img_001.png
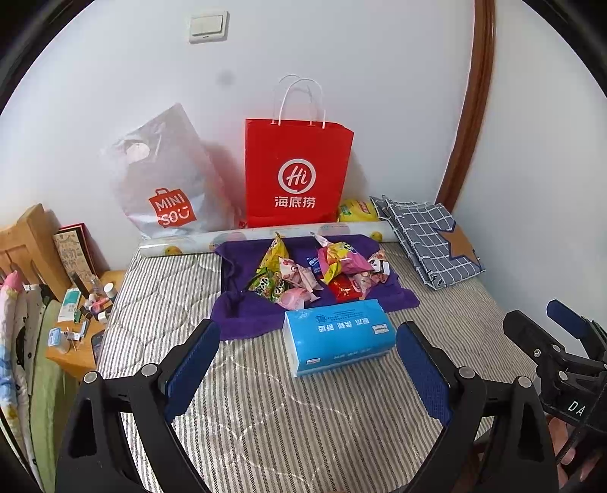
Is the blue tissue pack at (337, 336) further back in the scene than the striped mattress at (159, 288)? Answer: no
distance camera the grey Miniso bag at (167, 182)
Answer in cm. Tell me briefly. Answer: Around 38.1 centimetres.
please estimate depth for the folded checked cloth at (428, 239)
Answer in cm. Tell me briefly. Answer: Somewhere near 58.7 centimetres.
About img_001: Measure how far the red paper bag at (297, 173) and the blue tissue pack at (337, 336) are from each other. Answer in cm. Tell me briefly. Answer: Best guess: 35.3 centimetres.
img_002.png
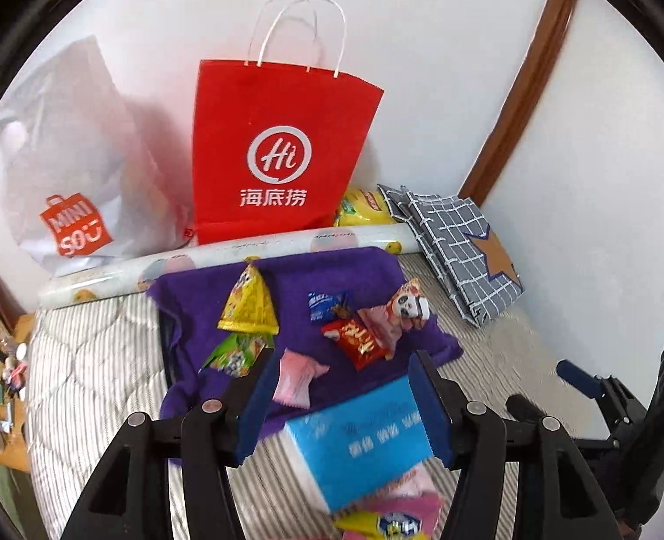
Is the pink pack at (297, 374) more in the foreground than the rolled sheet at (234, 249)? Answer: yes
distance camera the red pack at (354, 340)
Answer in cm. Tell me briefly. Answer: Its depth is about 30.7 centimetres.
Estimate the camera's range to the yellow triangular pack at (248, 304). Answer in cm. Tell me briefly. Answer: Depth: 28.9 centimetres.
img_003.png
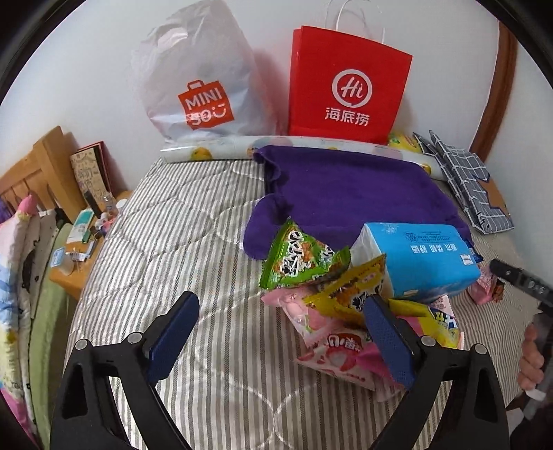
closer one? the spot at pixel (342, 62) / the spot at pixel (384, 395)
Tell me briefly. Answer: The spot at pixel (384, 395), it seems.
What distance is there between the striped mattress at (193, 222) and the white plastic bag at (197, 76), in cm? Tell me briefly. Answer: That's roughly 25.0 centimetres.
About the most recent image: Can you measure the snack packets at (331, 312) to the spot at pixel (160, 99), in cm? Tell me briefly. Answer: Somewhere around 43.4 centimetres.
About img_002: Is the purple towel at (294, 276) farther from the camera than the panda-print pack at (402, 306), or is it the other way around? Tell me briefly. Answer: Farther: the purple towel
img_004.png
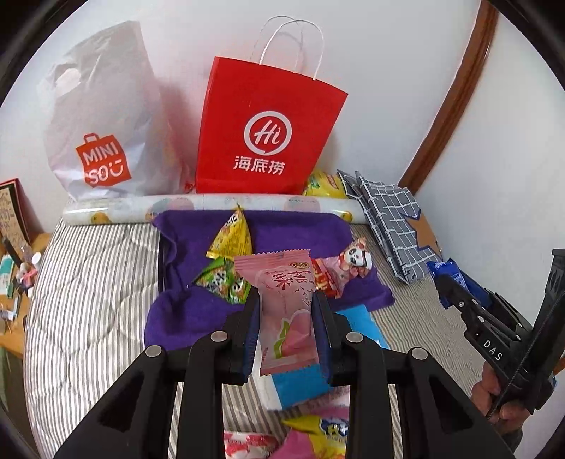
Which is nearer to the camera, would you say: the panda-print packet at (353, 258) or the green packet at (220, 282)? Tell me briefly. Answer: The green packet is closer to the camera.
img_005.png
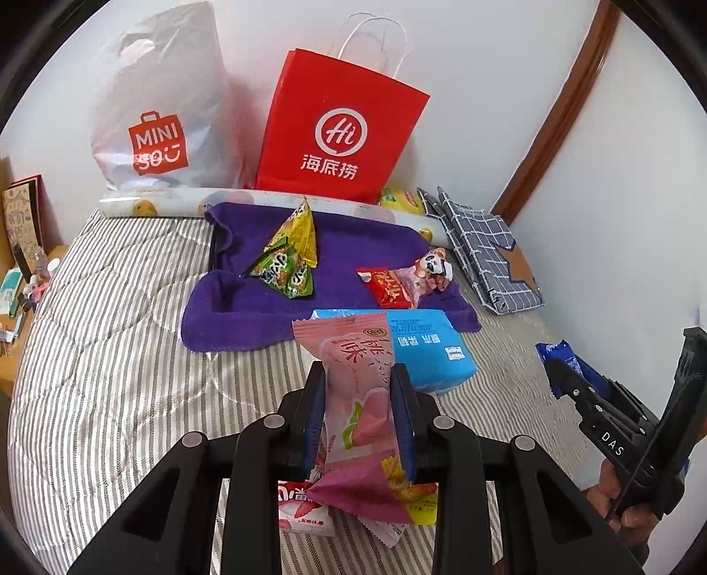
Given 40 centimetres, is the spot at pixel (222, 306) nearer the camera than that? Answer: yes
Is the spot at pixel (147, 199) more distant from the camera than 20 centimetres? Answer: yes
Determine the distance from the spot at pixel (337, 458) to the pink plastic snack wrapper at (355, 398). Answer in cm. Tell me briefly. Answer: About 3.1 centimetres, straight-line.
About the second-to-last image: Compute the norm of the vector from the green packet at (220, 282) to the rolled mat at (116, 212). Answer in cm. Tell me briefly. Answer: 21.6 centimetres
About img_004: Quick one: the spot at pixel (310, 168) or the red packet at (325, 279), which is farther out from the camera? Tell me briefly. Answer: The spot at pixel (310, 168) is farther.
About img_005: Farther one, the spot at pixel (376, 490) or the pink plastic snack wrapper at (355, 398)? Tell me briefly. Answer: Looks like the spot at pixel (376, 490).
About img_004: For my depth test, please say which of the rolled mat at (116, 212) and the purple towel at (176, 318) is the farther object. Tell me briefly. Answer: The farther one is the rolled mat.
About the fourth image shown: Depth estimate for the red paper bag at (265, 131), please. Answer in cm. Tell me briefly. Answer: I'd estimate 33.5 centimetres.
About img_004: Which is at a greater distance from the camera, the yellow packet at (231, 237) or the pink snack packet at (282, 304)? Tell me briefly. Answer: I think the yellow packet.
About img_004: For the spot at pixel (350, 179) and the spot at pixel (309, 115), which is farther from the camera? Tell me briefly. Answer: The spot at pixel (350, 179) is the farther one.
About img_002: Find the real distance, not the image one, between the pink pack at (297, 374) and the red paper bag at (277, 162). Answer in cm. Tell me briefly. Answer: They're about 25.9 centimetres apart.
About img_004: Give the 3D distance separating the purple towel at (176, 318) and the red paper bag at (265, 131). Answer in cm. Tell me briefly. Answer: About 31.2 centimetres apart.
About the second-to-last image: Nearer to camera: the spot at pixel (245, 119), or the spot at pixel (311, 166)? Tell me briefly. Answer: The spot at pixel (245, 119) is nearer.
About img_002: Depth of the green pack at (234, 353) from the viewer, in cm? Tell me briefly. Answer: Looks like 23.1 centimetres.
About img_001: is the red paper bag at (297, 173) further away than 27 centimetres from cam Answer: yes
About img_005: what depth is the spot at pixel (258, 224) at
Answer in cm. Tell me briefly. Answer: That's 36.0 centimetres.
